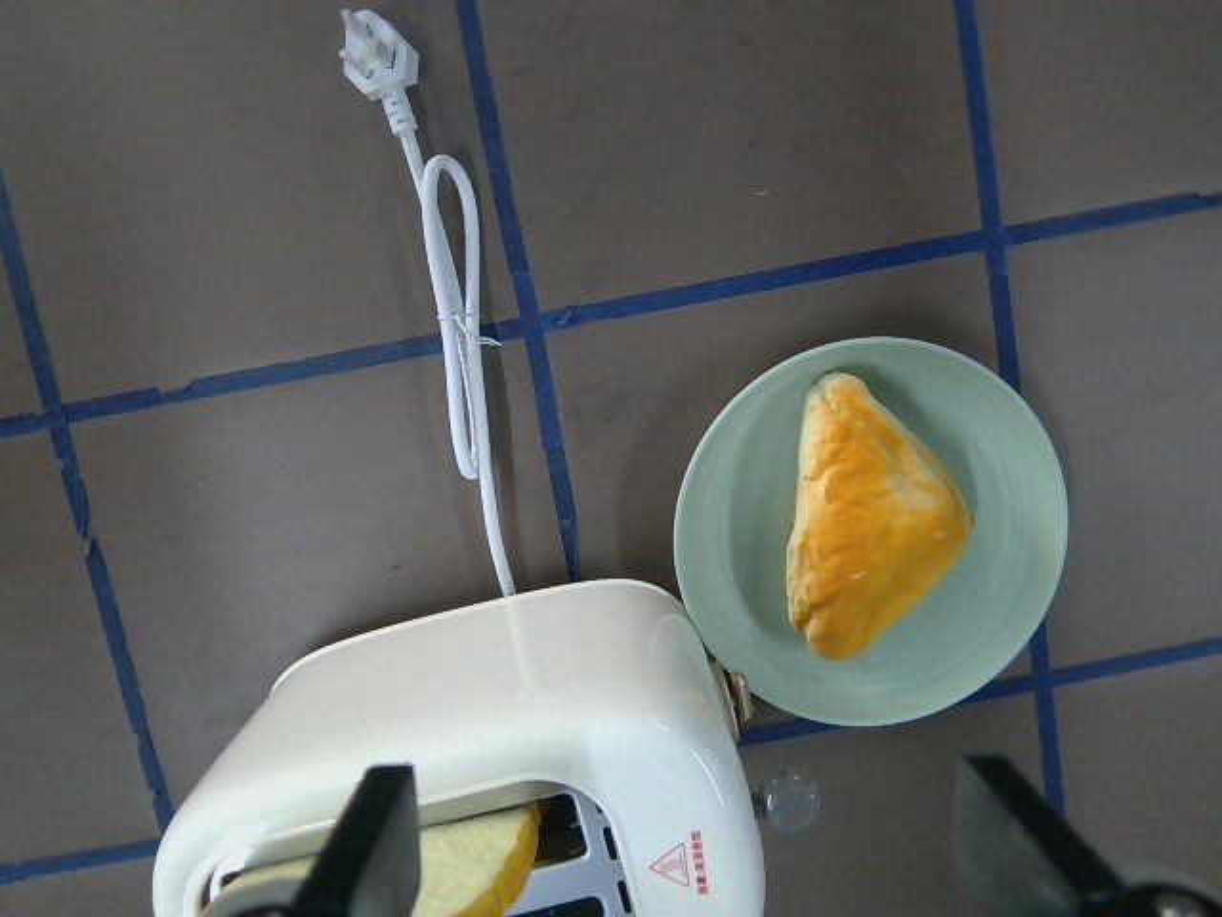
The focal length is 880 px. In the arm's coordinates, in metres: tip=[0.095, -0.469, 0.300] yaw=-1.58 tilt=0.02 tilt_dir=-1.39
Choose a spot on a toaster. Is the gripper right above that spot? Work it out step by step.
Toaster: pixel (497, 747)
Where the gripper would land: (630, 518)
Offset right in the picture ≈ -0.052 m
Offset up in the picture ≈ -0.057 m
Picture right, in the arm's axes = (cos(yaw), sin(yaw)) = (cos(-1.58), sin(-1.58)) = (-0.009, -1.000)
Picture up, in the arm's axes = (-sin(yaw), cos(yaw)) = (1.000, -0.009)
Move = offset right × picture right + offset up × picture up = -0.052 × (-0.009, -1.000) + (-0.057) × (1.000, -0.009) = (-0.057, 0.053) m
New position = tip + move = (0.095, -0.469) + (-0.057, 0.053) = (0.038, -0.416) m
Length of the move = √((-0.057)² + 0.053²) = 0.078 m
Lined up (within 0.02 m)? 0.078 ≥ 0.02, so no
